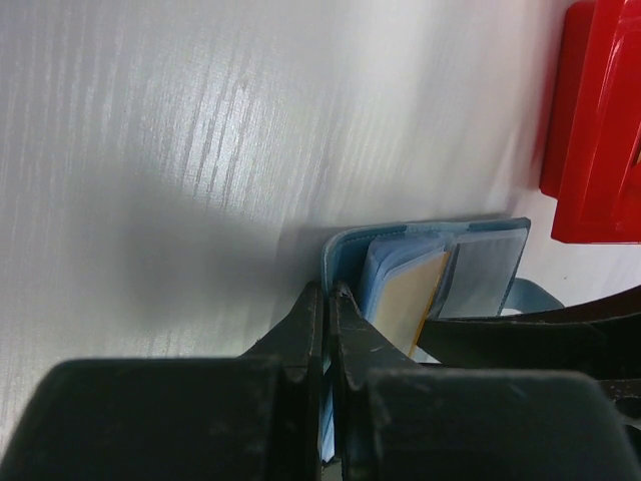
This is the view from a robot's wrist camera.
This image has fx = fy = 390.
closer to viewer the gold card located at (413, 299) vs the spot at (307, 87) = spot at (307, 87)
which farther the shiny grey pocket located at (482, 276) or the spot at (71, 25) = shiny grey pocket located at (482, 276)
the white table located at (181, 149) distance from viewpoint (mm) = 99
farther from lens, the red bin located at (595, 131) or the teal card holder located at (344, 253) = red bin
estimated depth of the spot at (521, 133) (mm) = 195
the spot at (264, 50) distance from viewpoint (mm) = 101
